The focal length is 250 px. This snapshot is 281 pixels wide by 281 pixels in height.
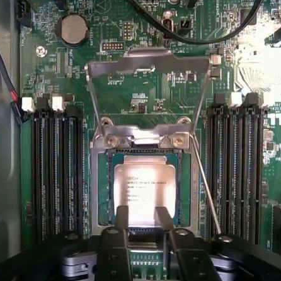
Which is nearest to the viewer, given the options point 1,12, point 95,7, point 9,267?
point 9,267

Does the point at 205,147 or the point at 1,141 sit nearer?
the point at 1,141

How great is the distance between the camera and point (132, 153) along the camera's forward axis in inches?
6.88

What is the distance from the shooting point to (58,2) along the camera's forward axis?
0.555 feet

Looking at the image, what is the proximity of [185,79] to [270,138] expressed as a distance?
0.073 metres

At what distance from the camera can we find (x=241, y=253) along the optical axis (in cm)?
9.3

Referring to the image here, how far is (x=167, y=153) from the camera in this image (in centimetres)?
17.4

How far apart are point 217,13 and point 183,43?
0.104 ft

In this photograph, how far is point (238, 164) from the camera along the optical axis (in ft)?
0.583

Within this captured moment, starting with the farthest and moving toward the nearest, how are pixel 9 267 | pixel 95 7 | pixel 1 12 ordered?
pixel 95 7 → pixel 1 12 → pixel 9 267

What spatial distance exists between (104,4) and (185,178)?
13.7cm

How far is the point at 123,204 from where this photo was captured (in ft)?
0.561

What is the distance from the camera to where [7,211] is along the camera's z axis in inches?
6.47

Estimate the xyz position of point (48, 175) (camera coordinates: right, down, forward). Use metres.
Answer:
(-0.067, 0.025, 0.176)

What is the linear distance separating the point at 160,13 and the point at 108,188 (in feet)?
0.427

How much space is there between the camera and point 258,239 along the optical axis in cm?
18.0

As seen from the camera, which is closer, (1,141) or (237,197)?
(1,141)

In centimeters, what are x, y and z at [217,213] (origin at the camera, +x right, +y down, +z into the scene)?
(5.4, 5.2, 17.8)

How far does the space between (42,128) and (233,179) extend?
0.460ft

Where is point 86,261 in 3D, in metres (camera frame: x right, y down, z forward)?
(-0.021, 0.047, 0.093)

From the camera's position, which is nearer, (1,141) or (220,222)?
(1,141)

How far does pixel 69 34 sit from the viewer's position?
0.173m

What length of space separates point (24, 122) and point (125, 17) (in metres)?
0.105
